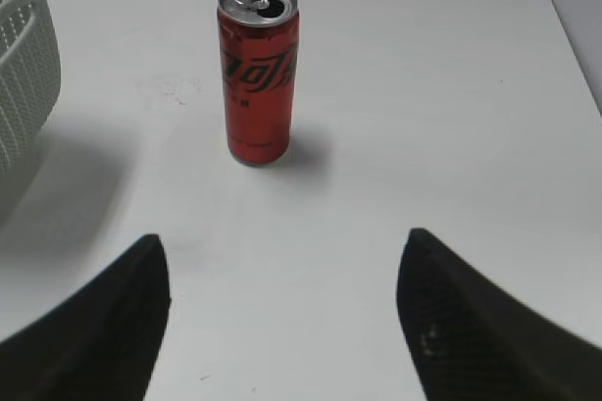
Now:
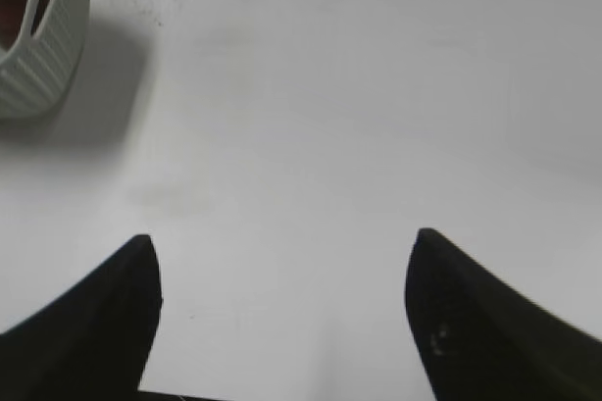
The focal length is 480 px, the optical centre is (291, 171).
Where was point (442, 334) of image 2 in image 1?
on the gripper
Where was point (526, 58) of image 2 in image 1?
[526, 133]
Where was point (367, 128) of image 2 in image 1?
[382, 191]
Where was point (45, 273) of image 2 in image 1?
hidden
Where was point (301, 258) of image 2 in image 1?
[324, 313]
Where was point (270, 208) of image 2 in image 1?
[288, 262]
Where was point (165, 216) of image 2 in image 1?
[178, 270]
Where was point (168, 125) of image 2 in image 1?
[186, 187]
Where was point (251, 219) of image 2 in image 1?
[269, 273]
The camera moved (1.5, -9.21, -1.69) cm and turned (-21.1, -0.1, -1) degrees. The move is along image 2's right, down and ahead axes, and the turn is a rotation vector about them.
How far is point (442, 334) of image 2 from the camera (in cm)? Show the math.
Same point in image 1: it moves with the camera, so can't triangulate
Depth by eye: about 10.2 cm
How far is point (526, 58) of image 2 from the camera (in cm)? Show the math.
Same point in image 1: (526, 133)
Lens distortion: small
With the camera's turn undone = (526, 133) rotated by (21.1, 0.1, 1) degrees = (554, -55)
Shift in y = -55 - 58 = -113 px
Pixels from centre = -55 - 171 = -226 px
Depth = (focal length * move down - pixels from centre * move ahead) / shift = (480 * (-9.21) - (-226) * (-1.69)) / (-113) = (-4420.8 - 381.94) / (-113) = -4802.74 / (-113) = 42.5 cm
